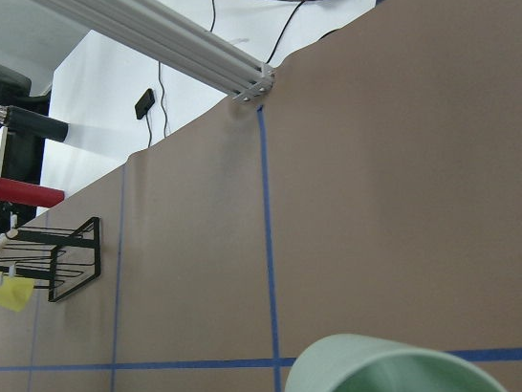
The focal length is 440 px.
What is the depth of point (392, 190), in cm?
47.6
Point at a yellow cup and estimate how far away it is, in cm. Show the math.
Location: (7, 291)
Opposite edges: (0, 305), (11, 277)
Span in the image = √((11 − 0)² + (305 − 277)²) = 30 px
Physical span ≈ 6.5 cm
Depth = focal length × physical span ÷ span in the image = 440 × 6.5 ÷ 30 = 95.3 cm
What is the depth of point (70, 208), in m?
1.09
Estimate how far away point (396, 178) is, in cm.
47.5
